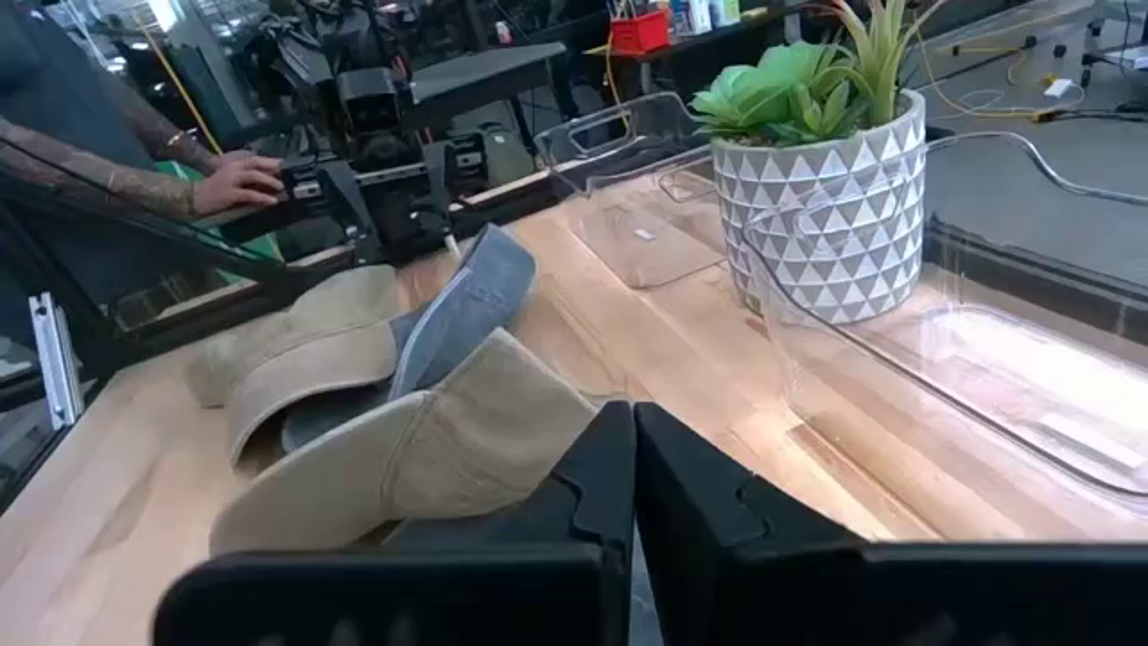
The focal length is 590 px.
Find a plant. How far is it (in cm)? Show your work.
Location: (779, 101)
Endpoints: (695, 108), (850, 86)
Span in pixels = sqrt((850 - 695)^2 + (108 - 86)^2) = 157 px
Real span ≈ 9.3 cm
Depth = focal length * real span / span in pixels = 590 * 9.3 / 157 = 34.9 cm
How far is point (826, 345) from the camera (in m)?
0.378
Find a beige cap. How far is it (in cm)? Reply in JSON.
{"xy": [449, 454], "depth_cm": 25.0}
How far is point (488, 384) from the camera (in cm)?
23.4
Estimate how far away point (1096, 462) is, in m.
0.258
